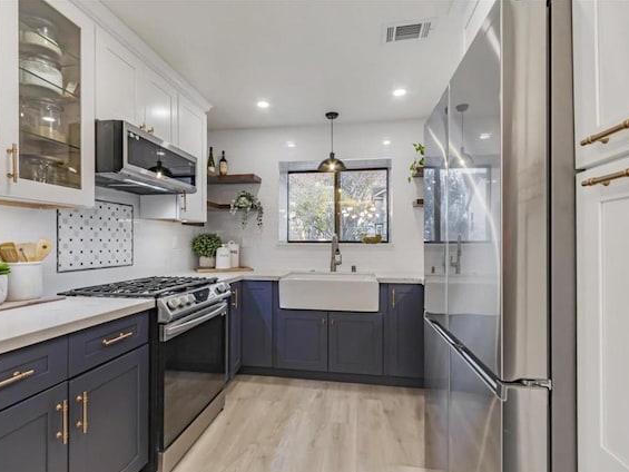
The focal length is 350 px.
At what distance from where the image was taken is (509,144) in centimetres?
99

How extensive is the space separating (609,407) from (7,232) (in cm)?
241

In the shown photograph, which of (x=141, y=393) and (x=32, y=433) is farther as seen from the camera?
(x=141, y=393)

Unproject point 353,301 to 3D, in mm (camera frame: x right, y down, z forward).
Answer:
(326, 551, 3000)

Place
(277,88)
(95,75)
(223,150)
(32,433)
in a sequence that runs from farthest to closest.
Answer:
(223,150), (277,88), (95,75), (32,433)

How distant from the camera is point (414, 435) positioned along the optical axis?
225 cm

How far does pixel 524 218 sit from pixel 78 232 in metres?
2.33

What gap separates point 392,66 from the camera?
2528 millimetres

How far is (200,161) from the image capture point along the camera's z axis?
3.10 meters

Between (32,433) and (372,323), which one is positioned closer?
(32,433)

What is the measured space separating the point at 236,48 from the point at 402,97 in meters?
1.48

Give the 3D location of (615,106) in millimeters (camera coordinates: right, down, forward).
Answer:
(660, -285, 797)

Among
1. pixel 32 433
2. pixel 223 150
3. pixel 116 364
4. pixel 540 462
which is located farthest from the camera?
pixel 223 150

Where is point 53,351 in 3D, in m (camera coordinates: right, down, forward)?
(-0.92, 0.41, 1.23)

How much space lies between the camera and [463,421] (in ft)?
4.16

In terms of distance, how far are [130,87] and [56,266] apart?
45.5 inches

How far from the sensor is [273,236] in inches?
151

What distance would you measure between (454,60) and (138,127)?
6.97ft

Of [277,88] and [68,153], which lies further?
[277,88]

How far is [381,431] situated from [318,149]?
265cm

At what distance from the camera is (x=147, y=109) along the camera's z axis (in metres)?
2.34

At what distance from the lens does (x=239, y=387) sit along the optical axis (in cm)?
294

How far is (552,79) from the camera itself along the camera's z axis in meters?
0.97
